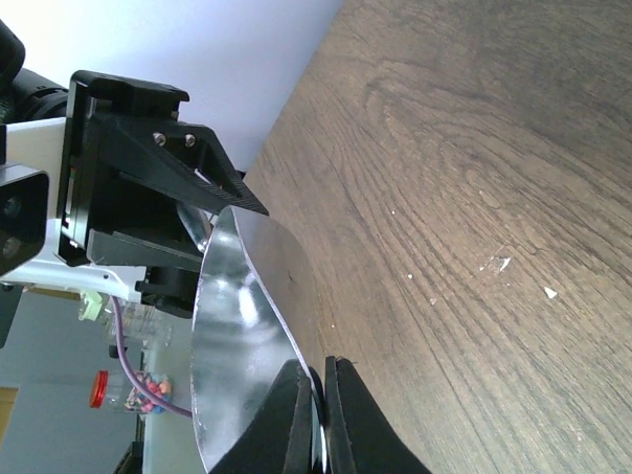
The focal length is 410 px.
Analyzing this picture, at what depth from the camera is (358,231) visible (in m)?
0.422

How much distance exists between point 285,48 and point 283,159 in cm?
20.3

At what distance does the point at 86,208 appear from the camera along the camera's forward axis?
0.184 meters

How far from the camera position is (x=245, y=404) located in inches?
5.22

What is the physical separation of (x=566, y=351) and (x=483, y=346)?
0.052m

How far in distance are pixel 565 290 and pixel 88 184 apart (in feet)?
0.856

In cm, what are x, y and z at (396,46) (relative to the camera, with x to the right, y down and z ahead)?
(9.0, -21.4, 45.7)

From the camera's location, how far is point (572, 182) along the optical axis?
0.252m

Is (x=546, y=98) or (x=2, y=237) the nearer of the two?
(x=2, y=237)

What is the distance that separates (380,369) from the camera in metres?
0.343

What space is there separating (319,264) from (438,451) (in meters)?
0.233

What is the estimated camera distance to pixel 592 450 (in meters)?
0.207

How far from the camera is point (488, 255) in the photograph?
28.7 cm

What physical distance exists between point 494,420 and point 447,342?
2.34 inches

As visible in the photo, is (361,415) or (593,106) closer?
(361,415)

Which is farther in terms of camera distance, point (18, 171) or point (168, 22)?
point (168, 22)

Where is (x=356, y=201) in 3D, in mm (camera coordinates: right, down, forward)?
(43, -38, 438)

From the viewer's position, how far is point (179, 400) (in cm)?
71.4

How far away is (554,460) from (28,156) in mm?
297

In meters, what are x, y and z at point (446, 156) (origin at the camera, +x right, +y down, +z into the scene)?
(0.111, -0.069, 0.347)

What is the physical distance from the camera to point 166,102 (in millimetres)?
215

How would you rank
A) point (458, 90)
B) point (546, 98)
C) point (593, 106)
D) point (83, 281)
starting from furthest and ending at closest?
point (83, 281)
point (458, 90)
point (546, 98)
point (593, 106)

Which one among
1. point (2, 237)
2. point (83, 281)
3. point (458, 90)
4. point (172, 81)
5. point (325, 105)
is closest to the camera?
point (2, 237)
